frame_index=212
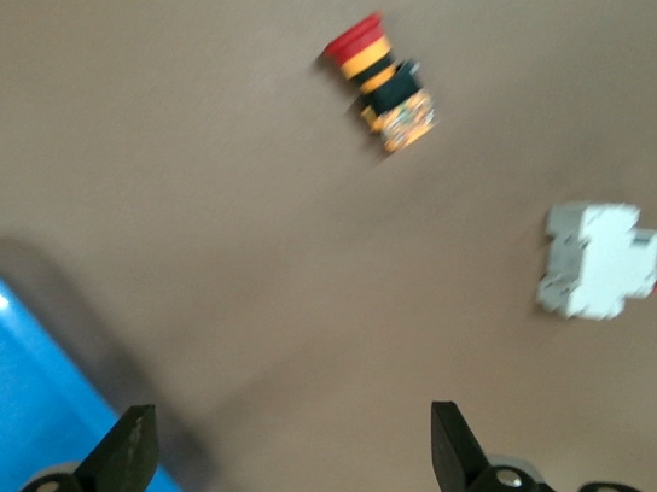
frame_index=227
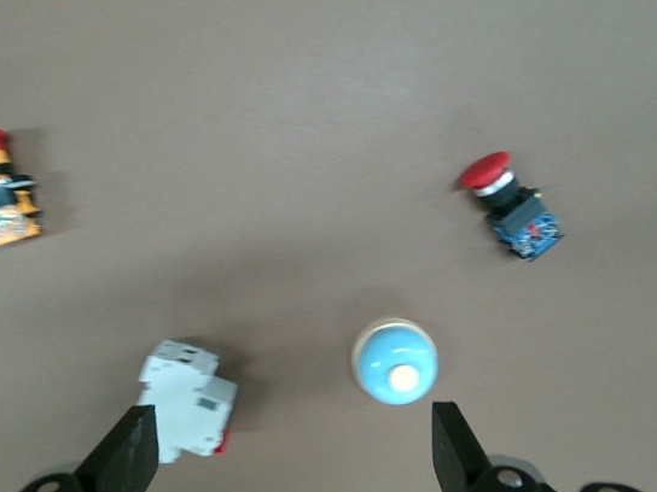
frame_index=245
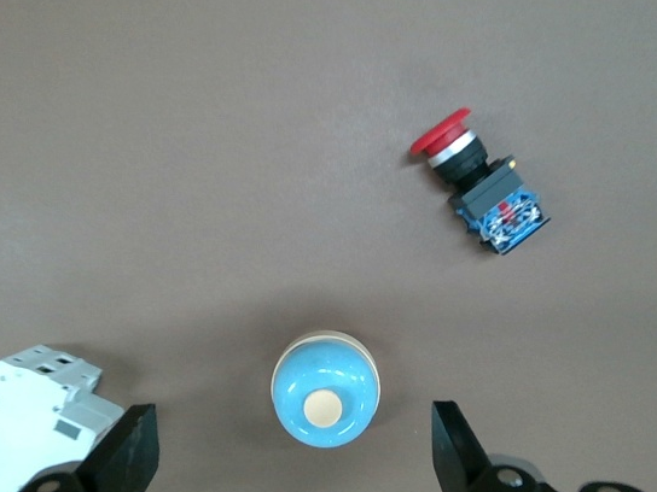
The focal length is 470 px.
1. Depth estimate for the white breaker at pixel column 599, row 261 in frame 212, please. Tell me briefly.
Maybe 12.6 inches.
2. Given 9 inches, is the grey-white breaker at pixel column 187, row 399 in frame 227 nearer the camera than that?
No
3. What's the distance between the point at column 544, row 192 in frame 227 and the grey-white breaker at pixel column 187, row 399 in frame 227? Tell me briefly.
~12.2 inches
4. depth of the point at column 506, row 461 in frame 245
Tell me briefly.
Close to 11.2 inches.
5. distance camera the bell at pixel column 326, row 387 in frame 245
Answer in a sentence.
The bell at pixel column 326, row 387 in frame 245 sits about 9.7 inches away.
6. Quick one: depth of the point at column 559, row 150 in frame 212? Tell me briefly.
Somewhere near 13.4 inches.
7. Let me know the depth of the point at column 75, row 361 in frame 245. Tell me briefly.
About 11.1 inches.
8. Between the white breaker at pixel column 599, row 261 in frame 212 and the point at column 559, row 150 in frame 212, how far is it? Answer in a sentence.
They're about 3.3 inches apart.
